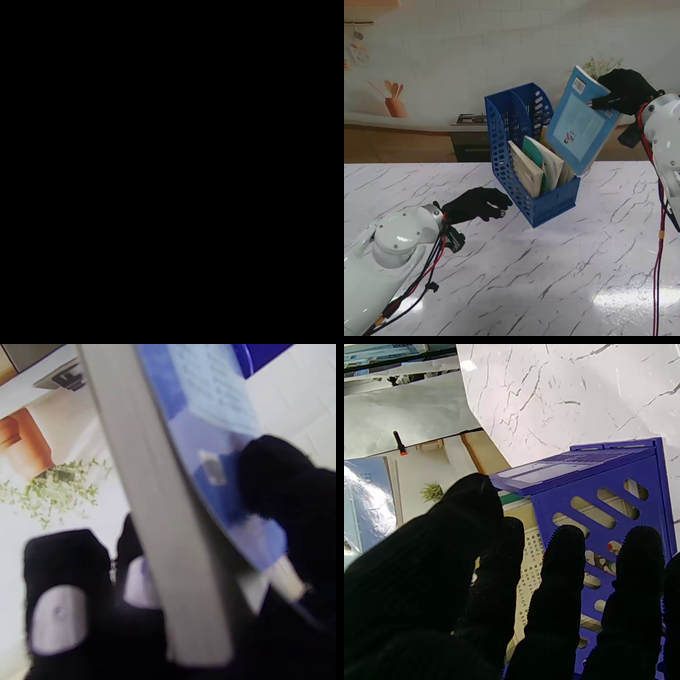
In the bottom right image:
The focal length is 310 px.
Q1. Can you tell how far the holder seen at (611, 491) is from the camera in cm?
A1. 24.6 centimetres.

Q2. Can you tell how far pixel (603, 387) is from the camera in cm?
A2. 29.9 centimetres.

Q3. Can you tell how far pixel (490, 384) is from the camera in cm?
A3. 68.0 centimetres.

Q4. Can you tell how far pixel (593, 462) is from the camera in cm?
A4. 25.9 centimetres.

Q5. Can you tell how far pixel (402, 429) is from the camera in cm?
A5. 249.8 centimetres.

Q6. Can you tell how far pixel (403, 439) is from the camera in cm?
A6. 238.9 centimetres.

Q7. How far away from the viewer does pixel (535, 581) sit in cm?
A7. 24.6 centimetres.

